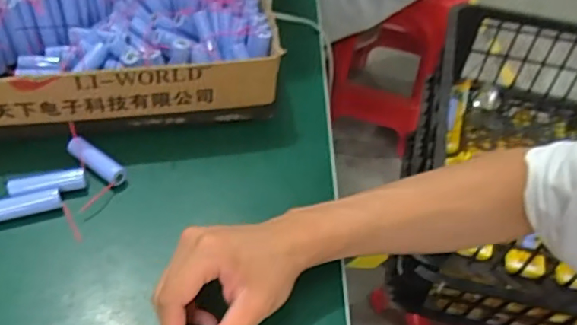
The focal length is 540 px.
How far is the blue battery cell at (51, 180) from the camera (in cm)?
49.1
